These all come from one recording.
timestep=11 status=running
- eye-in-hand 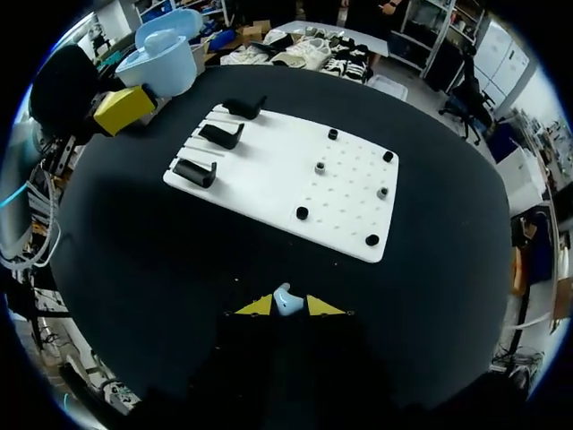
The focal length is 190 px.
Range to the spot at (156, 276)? 188mm or so.
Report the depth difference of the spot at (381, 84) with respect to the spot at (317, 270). The spot at (381, 84) is farther by 841mm.
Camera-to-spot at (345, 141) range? Depth: 231mm.
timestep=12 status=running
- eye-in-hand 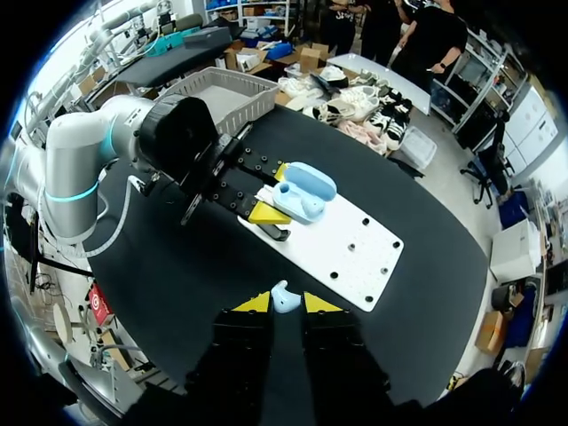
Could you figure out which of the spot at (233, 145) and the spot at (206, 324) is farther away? The spot at (206, 324) is deeper.
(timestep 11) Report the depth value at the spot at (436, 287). That's 184mm.
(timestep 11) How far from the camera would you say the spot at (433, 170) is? I'd estimate 232mm.
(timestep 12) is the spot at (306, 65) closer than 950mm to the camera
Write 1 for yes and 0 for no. 0
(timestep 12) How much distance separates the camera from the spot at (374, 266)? About 315mm.
